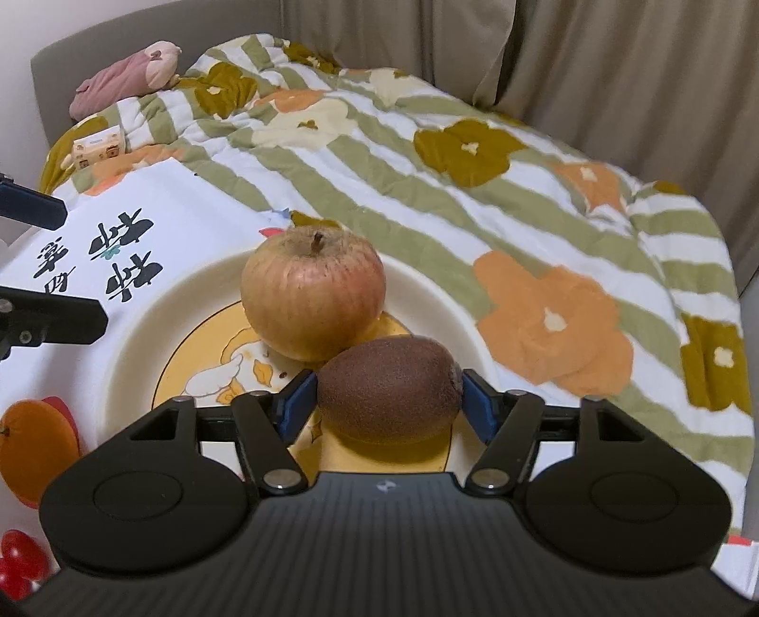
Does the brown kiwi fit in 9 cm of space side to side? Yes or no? yes
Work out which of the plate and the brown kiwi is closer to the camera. That's the brown kiwi.
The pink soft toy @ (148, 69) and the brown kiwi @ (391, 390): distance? Just about 114.8 cm.
